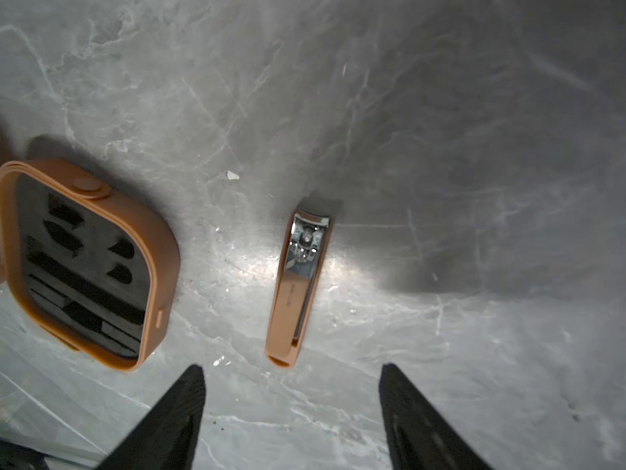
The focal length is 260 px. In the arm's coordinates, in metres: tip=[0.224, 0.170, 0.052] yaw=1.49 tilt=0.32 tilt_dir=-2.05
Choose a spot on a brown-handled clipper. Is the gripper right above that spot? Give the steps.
Brown-handled clipper: pixel (302, 255)
Spot straight below the gripper: (305, 309)
Gap right in the picture ~ -0.003 m
Gap up in the picture ~ 0.027 m
Picture right, in the arm's axes = (cos(yaw), sin(yaw)) = (cos(1.49), sin(1.49)) = (0.081, 0.997)
Picture up, in the arm's axes = (-sin(yaw), cos(yaw)) = (-0.997, 0.081)
Move = gap right * picture right + gap up * picture up = -0.003 * (0.081, 0.997) + 0.027 * (-0.997, 0.081) = (-0.027, -0.001) m
Goal = tip + move = (0.224, 0.170) + (-0.027, -0.001) = (0.197, 0.169) m
Distance to move = sqrt((-0.027)**2 + (-0.001)**2) = 0.027 m
Lined up (within 0.02 m)? 0.027 >= 0.02, so no
